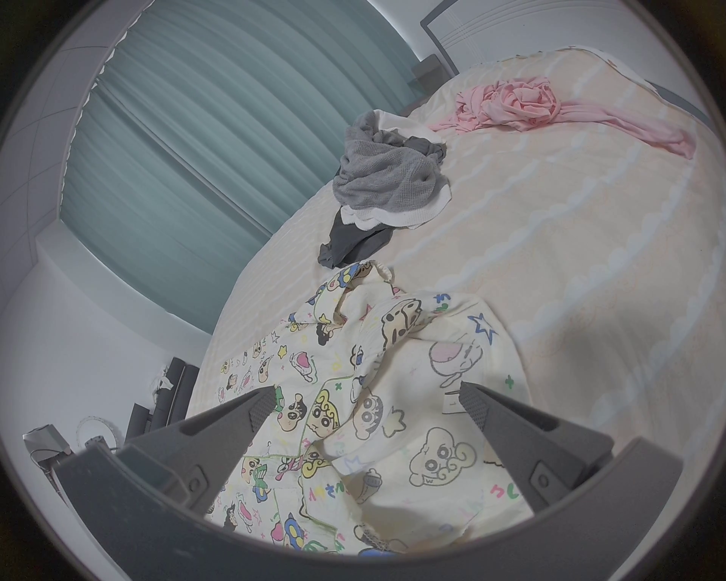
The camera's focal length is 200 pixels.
the spot at (371, 376) camera distance: 15.0 centimetres
Euclidean distance the spot at (217, 239) to the spot at (371, 376): 179.8 centimetres
deeper object, the spot at (378, 215) vs the spot at (217, 239): the spot at (217, 239)
depth at the spot at (231, 187): 115.8 centimetres
estimated 3D distance, the spot at (231, 187) to the spot at (365, 324): 156.8 centimetres
